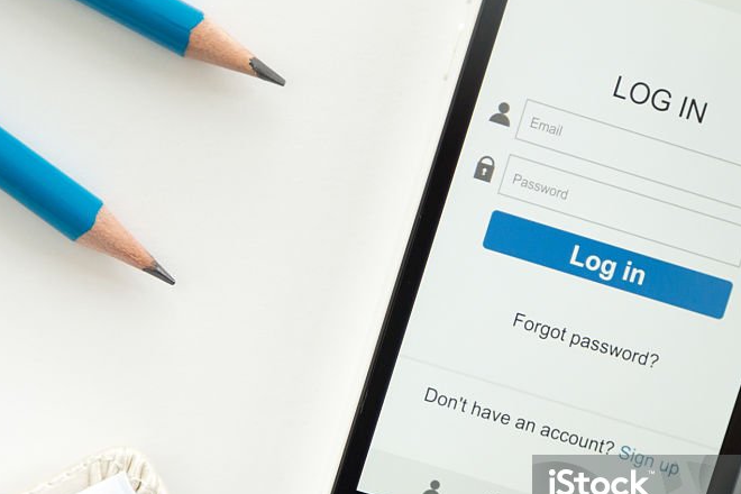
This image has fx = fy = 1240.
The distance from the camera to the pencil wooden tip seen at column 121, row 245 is 0.195 m.
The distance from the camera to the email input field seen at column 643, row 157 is 0.202 m.
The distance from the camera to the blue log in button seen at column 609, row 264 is 0.203 m.
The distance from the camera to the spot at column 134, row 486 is 0.199 m.
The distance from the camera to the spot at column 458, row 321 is 0.203 m.
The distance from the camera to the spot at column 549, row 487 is 0.205 m.
